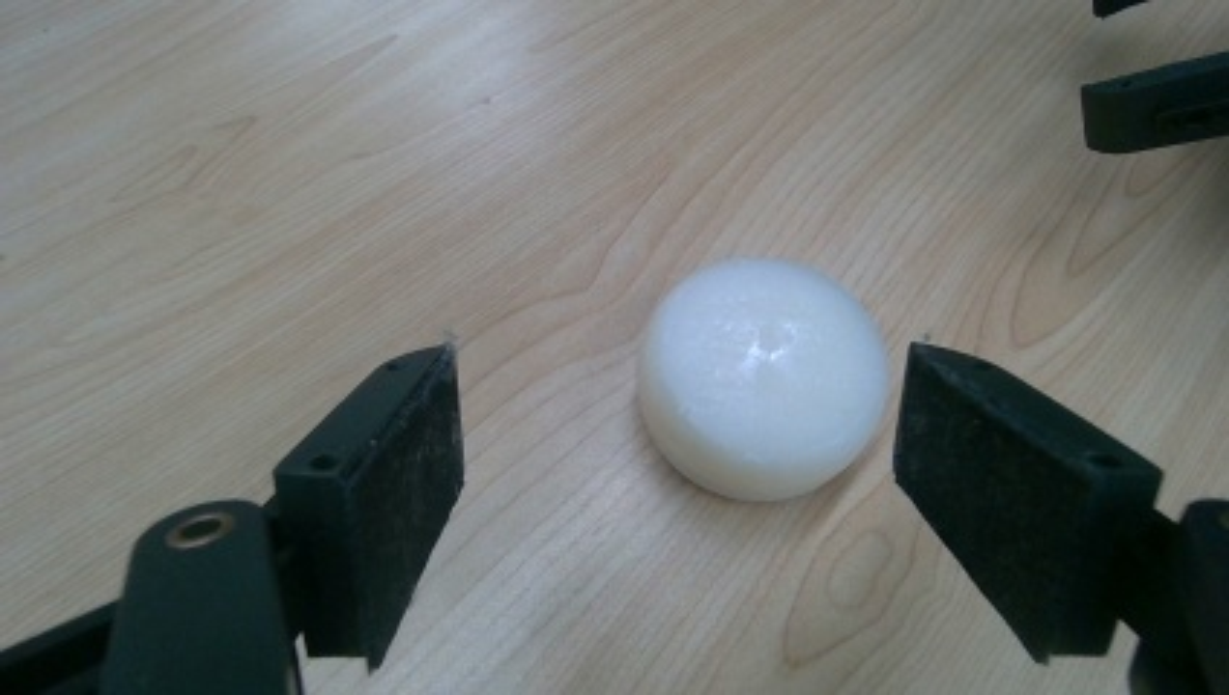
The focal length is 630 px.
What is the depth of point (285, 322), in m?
0.209
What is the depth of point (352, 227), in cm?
22.8
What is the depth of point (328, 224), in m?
0.229
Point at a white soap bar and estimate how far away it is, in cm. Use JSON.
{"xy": [760, 386], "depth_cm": 15.5}
